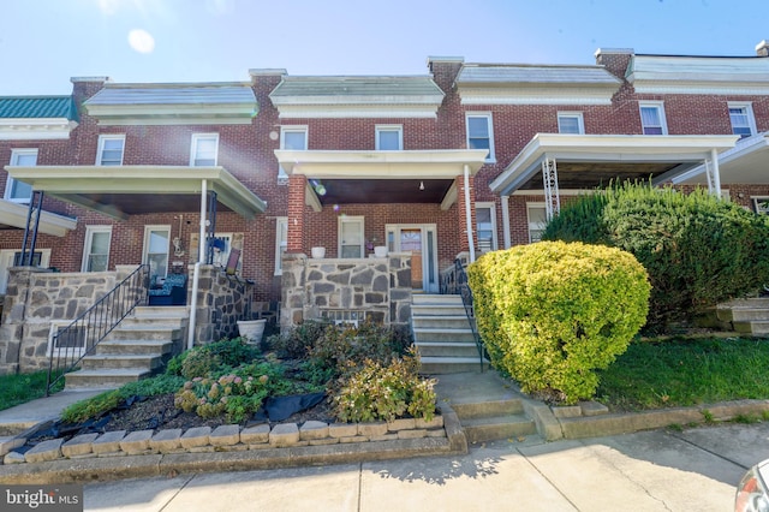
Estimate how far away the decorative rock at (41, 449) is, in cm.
333.6
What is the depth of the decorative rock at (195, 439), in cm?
337.3
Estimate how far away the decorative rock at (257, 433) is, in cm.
339.8
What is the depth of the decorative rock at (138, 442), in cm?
336.1
